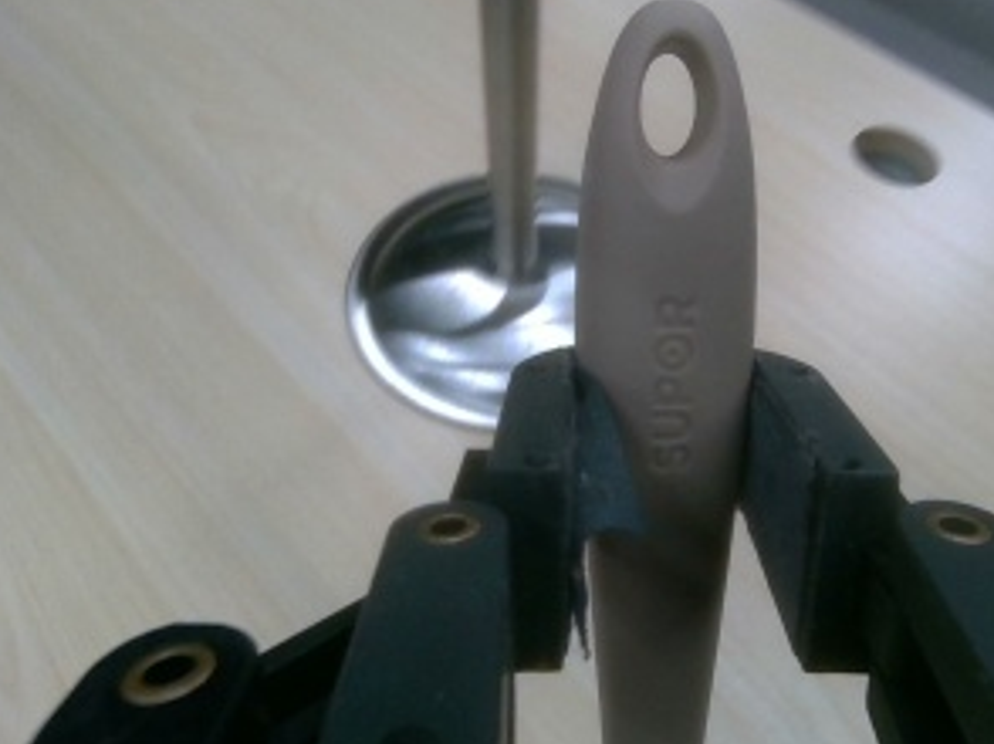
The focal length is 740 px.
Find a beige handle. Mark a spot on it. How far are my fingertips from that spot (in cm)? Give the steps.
Where the fingertips would meet: at (648, 400), depth ≈ 11.2 cm
Beige handle: at (667, 204), depth ≈ 8.5 cm
Ahead = object depth − fingertip depth = 8.5 − 11.2 = -2.7 cm
Right of the fingertips ≈ 0.0 cm
Down from the fingertips ≈ -2.4 cm
Distance = √(ahead² + right² + down²) = √((-2.7)² + 0.0² + (-2.4)²) = 3.6 cm
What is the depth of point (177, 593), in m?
0.252
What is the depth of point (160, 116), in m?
0.384
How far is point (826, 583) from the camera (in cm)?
7.6
